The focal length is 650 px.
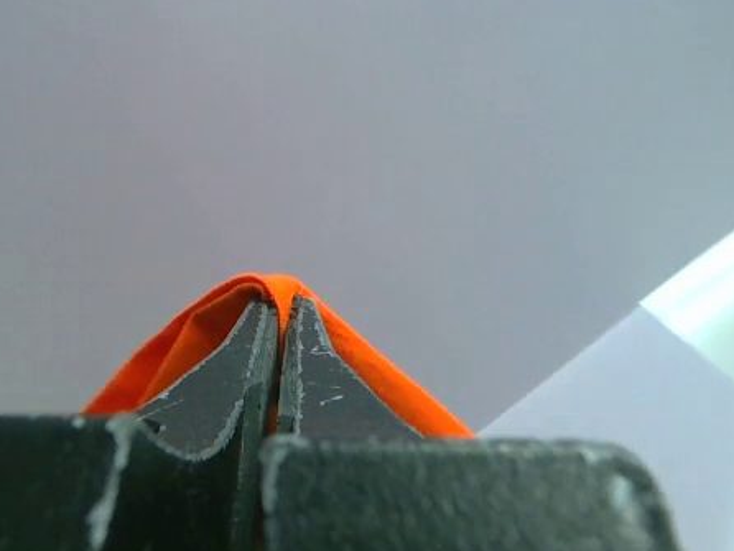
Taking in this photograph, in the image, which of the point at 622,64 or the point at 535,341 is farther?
the point at 535,341

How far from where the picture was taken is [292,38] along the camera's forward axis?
69.7 cm

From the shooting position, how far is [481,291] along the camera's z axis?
38.51 inches

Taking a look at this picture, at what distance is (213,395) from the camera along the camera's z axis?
0.287ft

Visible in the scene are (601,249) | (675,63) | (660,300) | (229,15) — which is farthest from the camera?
(660,300)

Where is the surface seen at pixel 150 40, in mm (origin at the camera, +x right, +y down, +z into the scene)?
(-229, -249, 650)

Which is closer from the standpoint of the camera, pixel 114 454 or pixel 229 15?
pixel 114 454

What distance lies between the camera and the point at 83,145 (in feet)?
2.249

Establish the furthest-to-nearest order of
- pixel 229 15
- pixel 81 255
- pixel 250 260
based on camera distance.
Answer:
pixel 250 260
pixel 81 255
pixel 229 15

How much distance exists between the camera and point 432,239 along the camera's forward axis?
35.41 inches

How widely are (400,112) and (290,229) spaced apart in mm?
202

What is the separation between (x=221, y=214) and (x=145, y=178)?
4.02 inches

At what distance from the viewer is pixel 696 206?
1.081 m

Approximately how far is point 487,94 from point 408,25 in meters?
0.143

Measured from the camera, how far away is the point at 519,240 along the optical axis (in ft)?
3.127

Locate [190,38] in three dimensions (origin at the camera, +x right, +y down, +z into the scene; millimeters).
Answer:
(-190, -254, 663)

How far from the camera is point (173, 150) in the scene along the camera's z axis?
720mm

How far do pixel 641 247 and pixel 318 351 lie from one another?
1046mm

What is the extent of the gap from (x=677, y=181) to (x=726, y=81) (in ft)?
0.523

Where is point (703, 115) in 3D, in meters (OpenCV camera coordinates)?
(0.506, -0.242, 0.996)

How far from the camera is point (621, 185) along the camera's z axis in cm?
97.4

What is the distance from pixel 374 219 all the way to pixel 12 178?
0.441m

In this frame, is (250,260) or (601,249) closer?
(250,260)
